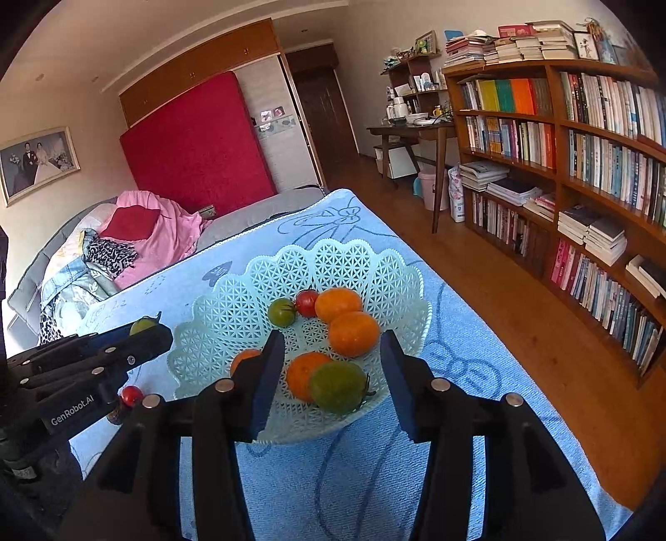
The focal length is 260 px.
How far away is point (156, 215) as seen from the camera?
64.04 inches

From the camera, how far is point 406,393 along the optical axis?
7.8 centimetres

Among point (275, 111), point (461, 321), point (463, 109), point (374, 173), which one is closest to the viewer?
point (461, 321)

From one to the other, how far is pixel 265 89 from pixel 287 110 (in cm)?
42.5

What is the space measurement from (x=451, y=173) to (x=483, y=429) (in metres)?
1.823

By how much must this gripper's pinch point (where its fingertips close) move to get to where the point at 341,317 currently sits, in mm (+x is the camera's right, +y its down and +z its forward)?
(9, -1, 73)

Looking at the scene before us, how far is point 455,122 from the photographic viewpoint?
4.192ft

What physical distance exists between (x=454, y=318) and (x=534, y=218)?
1.214 m

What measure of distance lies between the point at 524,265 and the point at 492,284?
26.8cm

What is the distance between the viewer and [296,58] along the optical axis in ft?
11.242

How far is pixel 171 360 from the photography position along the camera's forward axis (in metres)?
0.167

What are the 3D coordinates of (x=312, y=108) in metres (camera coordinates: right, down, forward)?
(-0.349, -3.374, 4.463)

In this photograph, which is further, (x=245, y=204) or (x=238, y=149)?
(x=245, y=204)

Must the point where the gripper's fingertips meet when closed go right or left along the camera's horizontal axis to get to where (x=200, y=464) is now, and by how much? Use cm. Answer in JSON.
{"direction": "left", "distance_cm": 3.3}

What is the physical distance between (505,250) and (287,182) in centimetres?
268.8

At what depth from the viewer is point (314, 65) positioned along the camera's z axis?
3.561 m

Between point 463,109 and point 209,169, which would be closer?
point 463,109

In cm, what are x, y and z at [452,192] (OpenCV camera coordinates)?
(87.6, -57.7, 162.1)

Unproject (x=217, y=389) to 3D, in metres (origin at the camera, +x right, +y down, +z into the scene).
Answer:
(-0.038, 0.039, 0.074)

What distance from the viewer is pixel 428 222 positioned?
185.4 centimetres

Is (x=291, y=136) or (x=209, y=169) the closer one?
(x=209, y=169)

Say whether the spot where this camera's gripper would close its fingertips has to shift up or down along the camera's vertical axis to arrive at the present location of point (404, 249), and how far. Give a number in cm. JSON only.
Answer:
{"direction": "up", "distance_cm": 6.7}

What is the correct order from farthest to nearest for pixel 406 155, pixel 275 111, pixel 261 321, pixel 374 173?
1. pixel 374 173
2. pixel 275 111
3. pixel 406 155
4. pixel 261 321

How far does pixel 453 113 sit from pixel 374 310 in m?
1.627

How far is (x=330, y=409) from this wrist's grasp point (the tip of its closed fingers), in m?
0.044

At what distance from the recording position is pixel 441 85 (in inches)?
56.41

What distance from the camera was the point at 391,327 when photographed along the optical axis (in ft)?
0.653
